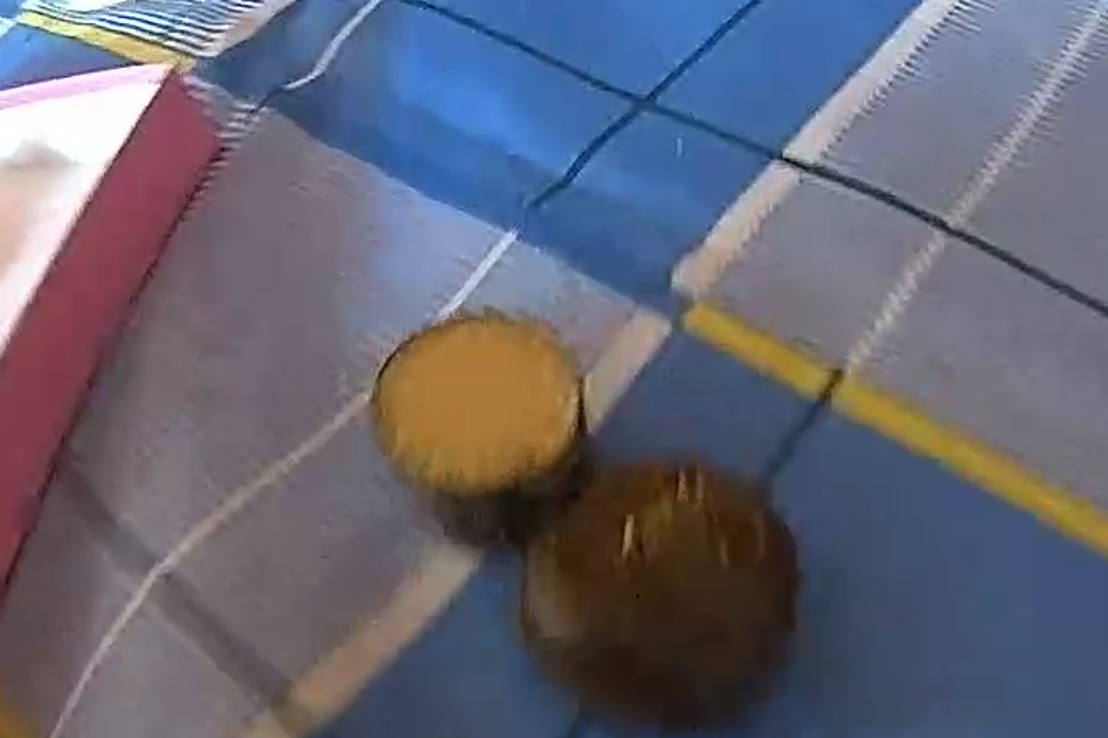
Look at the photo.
Question: How far from the camera would you say the dark brown fruit @ column 659, row 593 is? (Unit: centimeters)
Answer: 15.2 centimetres.

Question: gripper aperture needed for the dark brown fruit @ column 659, row 593? (Unit: centimeters)
Answer: Probably around 4.2 centimetres.

